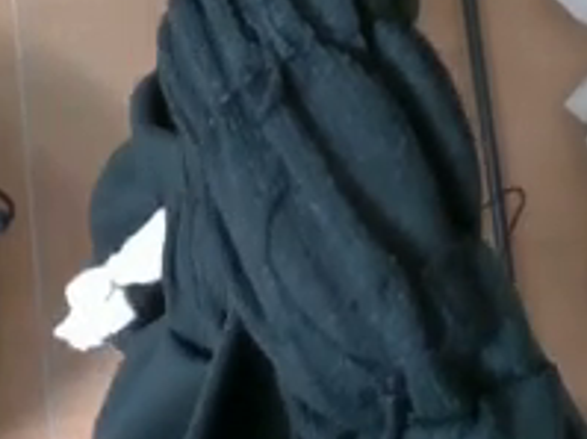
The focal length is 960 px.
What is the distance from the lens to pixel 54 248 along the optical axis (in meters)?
1.211

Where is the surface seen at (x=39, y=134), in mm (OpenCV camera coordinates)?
(-326, -108, 1228)

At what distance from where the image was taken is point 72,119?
124.0 cm

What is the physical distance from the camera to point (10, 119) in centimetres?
122.1

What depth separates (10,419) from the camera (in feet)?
3.830

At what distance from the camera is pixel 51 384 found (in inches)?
46.61

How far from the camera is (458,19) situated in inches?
53.42

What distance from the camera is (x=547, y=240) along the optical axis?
132.6 centimetres

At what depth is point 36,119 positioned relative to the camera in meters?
1.229

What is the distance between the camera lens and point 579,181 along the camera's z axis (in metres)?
1.349
